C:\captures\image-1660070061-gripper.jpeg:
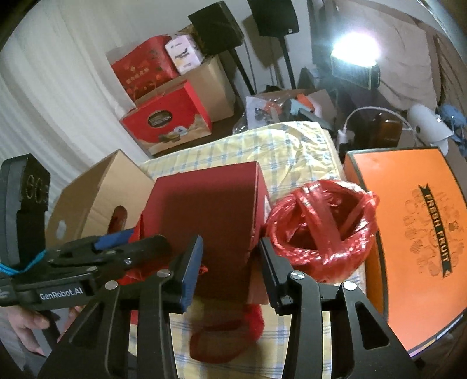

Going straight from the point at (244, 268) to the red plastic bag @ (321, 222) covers 7 cm.
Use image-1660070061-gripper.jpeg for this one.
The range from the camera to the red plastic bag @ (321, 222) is 12 cm.
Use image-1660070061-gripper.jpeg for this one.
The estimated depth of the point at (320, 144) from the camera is 26 cm.
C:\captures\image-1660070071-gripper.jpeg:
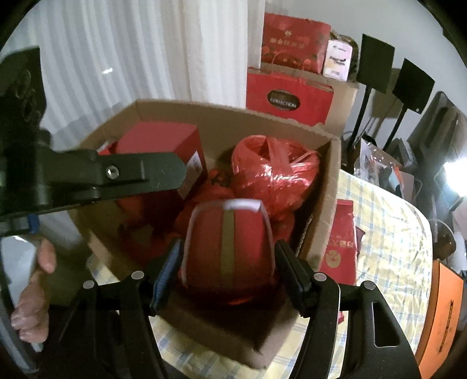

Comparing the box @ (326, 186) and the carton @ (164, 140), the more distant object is the carton.
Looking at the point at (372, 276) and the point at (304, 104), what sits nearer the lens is the point at (372, 276).
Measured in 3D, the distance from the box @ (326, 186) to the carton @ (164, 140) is 19 cm.
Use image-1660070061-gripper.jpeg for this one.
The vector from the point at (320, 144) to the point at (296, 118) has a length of 34 cm.
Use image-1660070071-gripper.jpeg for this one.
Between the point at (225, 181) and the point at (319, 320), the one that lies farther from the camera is the point at (225, 181).
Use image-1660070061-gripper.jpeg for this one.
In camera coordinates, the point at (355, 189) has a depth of 12 cm.
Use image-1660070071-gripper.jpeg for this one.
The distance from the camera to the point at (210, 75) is 32 cm.
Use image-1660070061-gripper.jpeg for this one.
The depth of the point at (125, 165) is 28 cm.
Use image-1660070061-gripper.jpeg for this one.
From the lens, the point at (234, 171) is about 16 cm away.
